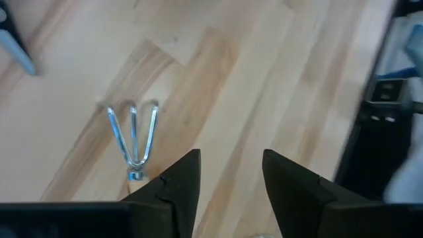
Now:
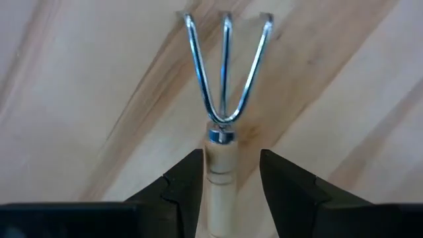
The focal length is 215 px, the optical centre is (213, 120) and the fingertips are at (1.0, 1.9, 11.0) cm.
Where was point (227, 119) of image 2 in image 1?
[140, 163]
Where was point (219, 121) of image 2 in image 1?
[135, 166]
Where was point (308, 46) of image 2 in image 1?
[182, 114]
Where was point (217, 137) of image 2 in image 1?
[135, 176]
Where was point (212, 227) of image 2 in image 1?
out of view
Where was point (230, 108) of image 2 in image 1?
[141, 156]
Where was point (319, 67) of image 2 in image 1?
[191, 125]
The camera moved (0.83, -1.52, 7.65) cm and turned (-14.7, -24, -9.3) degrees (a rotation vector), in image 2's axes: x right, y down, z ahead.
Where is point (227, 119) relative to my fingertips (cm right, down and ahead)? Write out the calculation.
In image 1: (140, 163)
Lens distortion: small
Corrected for the turn = (140, 163) rotated by (14.7, 24, 9.3) degrees = (232, 102)
Parallax in y = 102 - 119 = -17 px
Pixels from centre = 102 - 120 = -18 px
Depth = (focal length · move down - pixels from centre · move ahead) / parallax = (215 · (-1.52) - (-18) · 7.65) / (-17) = (-326.8 - (-137.7)) / (-17) = -189.1 / (-17) = 11.1 cm
Right of the camera = (x - centre x) · depth / focal length = (227 - 213) · 11.1 / 215 = 0.7 cm
Down from the camera = (y - centre y) · depth / focal length = (119 - 120) · 11.1 / 215 = -0.1 cm
Offset = (right, down, depth) - fingertips = (0.7, -0.1, 11.1) - (1.0, 1.9, 11.0) = (-0.3, -2.0, 0.1) cm
Would the fingertips close on that exact spot? maybe
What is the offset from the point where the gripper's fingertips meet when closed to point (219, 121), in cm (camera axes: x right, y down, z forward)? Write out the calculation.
In image 1: (135, 166)
Lens distortion: small
Corrected for the turn = (135, 166) rotated by (14.7, 24, 9.3) degrees = (227, 103)
Parallax in y = 103 - 121 = -18 px
Pixels from centre = 103 - 120 = -17 px
Depth = (focal length · move down - pixels from centre · move ahead) / parallax = (215 · (-1.52) - (-17) · 7.65) / (-18) = (-326.8 - (-130.05)) / (-18) = -196.75 / (-18) = 10.9 cm
Right of the camera = (x - centre x) · depth / focal length = (219 - 213) · 10.9 / 215 = 0.3 cm
Down from the camera = (y - centre y) · depth / focal length = (121 - 120) · 10.9 / 215 = 0.1 cm
Offset = (right, down, depth) - fingertips = (0.3, 0.1, 10.9) - (1.0, 1.9, 11.0) = (-0.7, -1.8, -0.1) cm
Would the fingertips close on that exact spot? maybe
